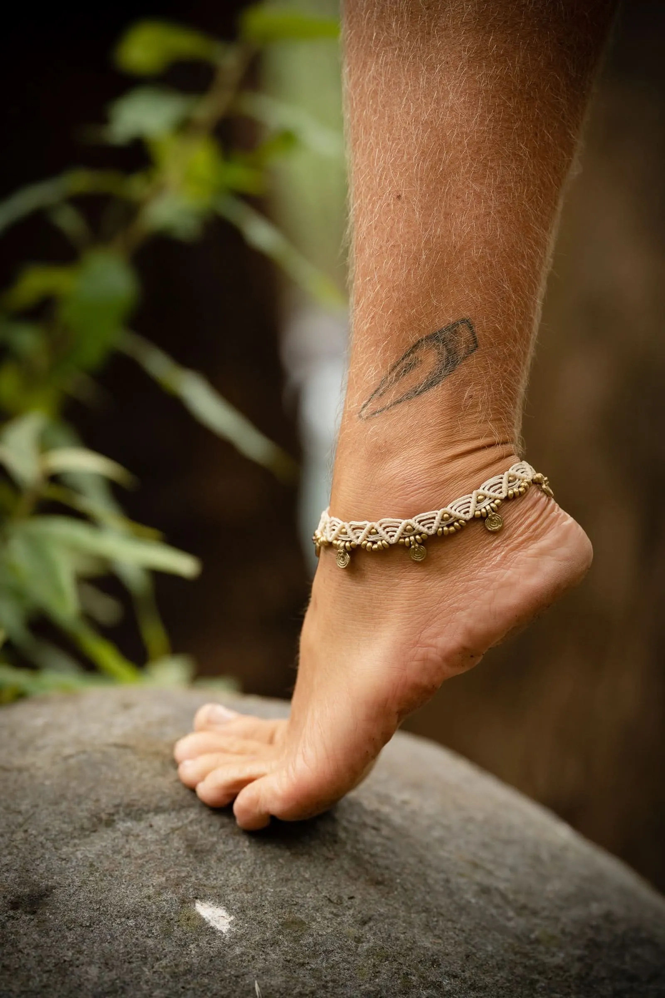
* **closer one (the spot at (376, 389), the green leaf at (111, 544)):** spot at (376, 389)
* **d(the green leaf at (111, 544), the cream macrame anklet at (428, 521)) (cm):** 20.9
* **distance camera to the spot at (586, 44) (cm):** 40.3
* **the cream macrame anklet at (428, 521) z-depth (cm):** 40.6
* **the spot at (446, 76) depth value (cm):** 40.1
